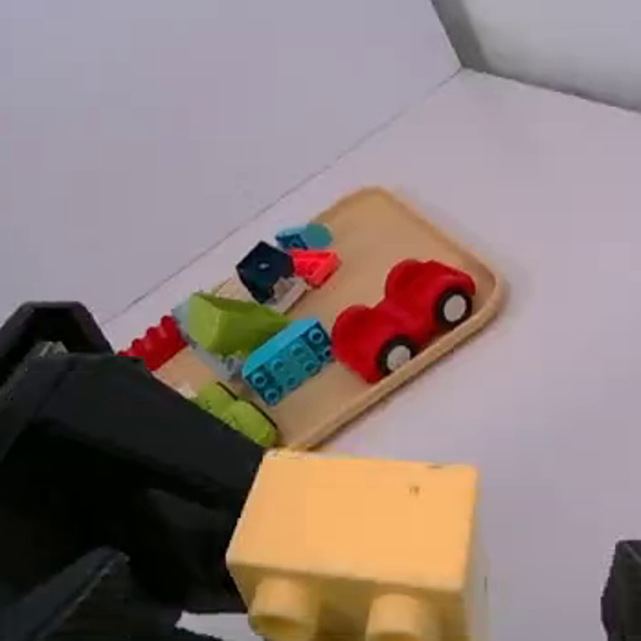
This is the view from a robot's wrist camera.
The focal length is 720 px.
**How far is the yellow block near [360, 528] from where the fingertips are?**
roughly 7 millimetres

